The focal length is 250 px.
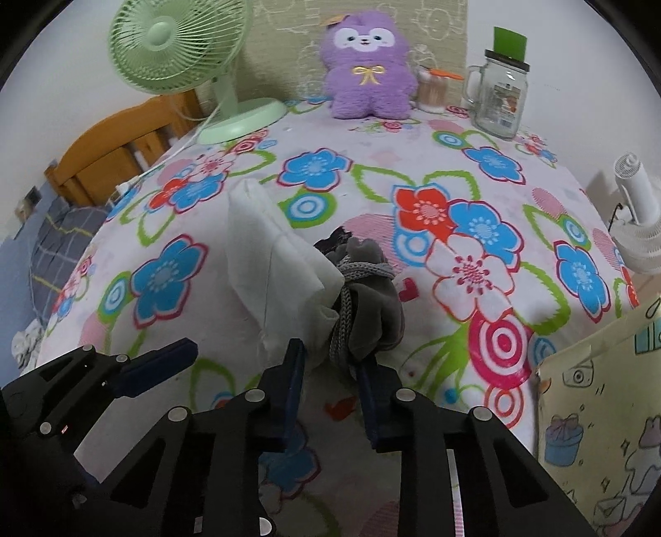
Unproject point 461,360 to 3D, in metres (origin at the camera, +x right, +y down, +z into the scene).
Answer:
(0.076, 0.044, 0.126)

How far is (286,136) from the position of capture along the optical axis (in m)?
0.298

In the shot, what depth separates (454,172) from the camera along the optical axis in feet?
0.729

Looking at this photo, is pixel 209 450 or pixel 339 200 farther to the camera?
pixel 339 200

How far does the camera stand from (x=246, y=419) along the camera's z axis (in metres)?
0.066

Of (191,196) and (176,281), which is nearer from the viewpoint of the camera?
(176,281)

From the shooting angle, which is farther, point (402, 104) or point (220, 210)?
point (402, 104)

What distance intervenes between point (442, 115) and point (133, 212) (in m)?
0.480

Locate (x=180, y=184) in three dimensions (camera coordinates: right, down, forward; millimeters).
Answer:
(-189, -125, 267)

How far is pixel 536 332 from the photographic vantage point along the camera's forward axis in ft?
0.412

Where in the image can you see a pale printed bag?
(598, 413)

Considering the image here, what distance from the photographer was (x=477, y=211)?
0.188 meters

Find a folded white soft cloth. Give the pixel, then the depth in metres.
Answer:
(269,264), 0.104 metres

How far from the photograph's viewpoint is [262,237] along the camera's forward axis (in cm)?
10.3

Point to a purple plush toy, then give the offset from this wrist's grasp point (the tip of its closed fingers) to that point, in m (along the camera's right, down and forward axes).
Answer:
(367, 70), offset (0.053, -0.330, 0.127)

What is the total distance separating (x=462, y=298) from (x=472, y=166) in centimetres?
17.7

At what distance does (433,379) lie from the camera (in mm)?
123

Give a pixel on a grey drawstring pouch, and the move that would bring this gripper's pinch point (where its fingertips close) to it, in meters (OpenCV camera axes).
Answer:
[367, 298], offset (0.014, -0.031, -0.031)

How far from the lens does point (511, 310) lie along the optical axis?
13.6 centimetres

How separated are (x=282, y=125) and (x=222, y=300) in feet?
0.974

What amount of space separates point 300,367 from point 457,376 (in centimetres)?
8.8
